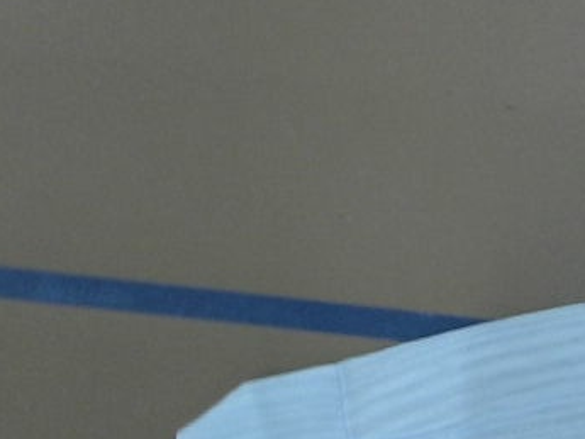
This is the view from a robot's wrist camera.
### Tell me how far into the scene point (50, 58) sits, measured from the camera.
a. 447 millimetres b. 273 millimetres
b. 273 millimetres

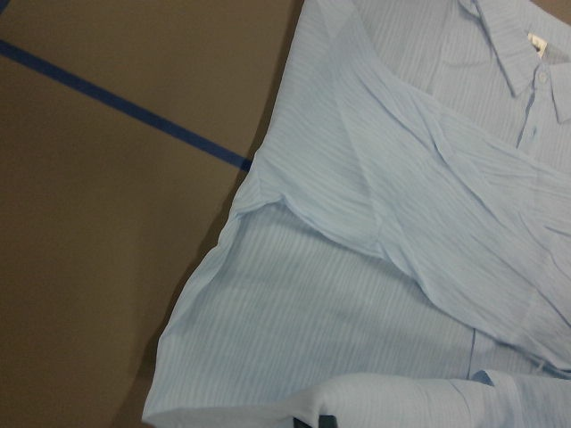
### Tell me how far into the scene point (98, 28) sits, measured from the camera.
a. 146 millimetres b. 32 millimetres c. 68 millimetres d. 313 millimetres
d. 313 millimetres

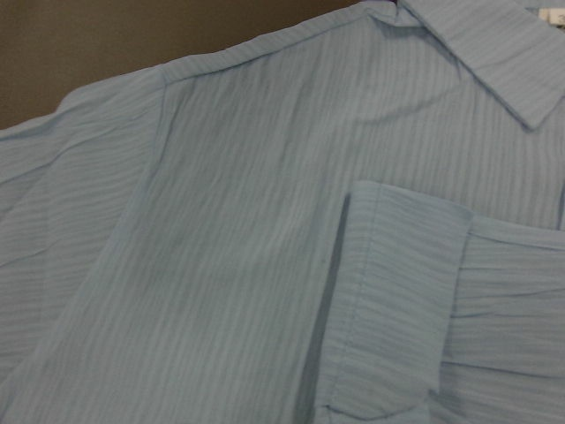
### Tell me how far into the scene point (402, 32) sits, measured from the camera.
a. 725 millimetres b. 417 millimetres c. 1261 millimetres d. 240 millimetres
d. 240 millimetres

